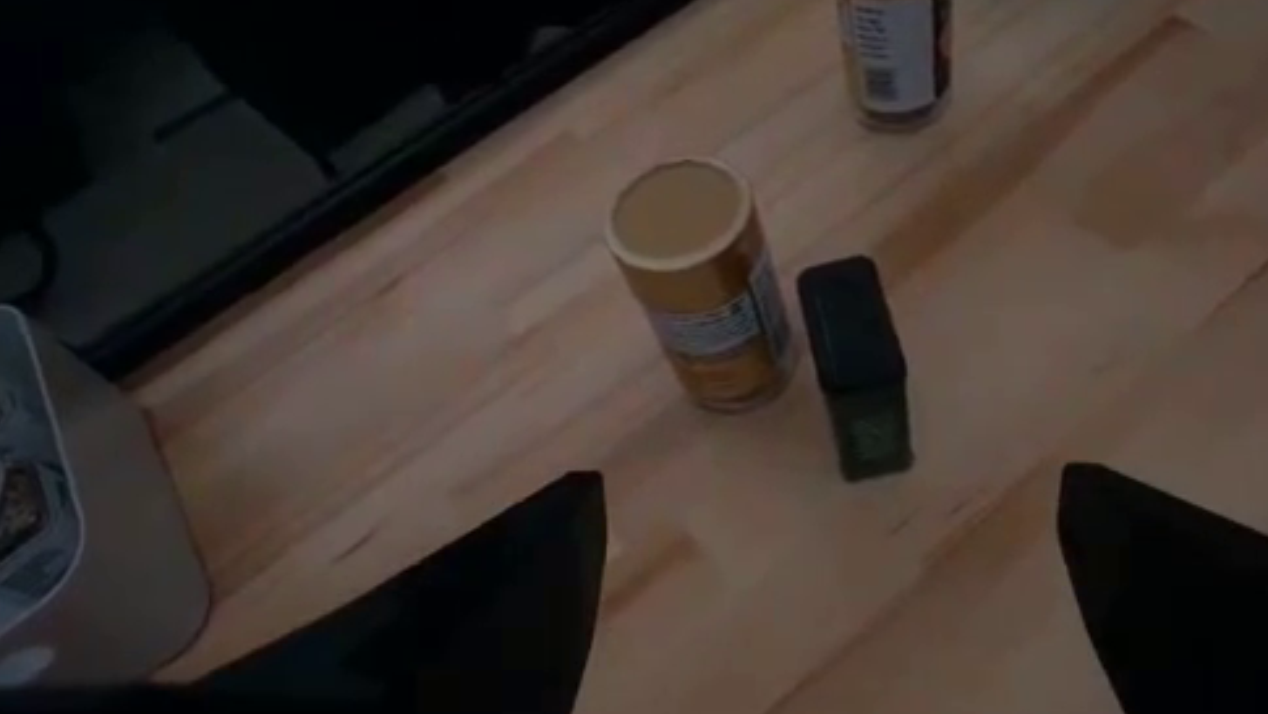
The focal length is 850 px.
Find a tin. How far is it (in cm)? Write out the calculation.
Position in the image: (850, 364)
Opposite edges: (817, 378), (903, 357)
Apparent size = sqrt((903 - 817)^2 + (378 - 357)^2) = 89 px
True size: about 3.2 cm
Depth = focal length * true size / apparent size = 850 * 3.2 / 89 = 30.6 cm
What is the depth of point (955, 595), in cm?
33.6
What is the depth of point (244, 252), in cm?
51.1
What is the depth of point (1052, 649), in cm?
31.8
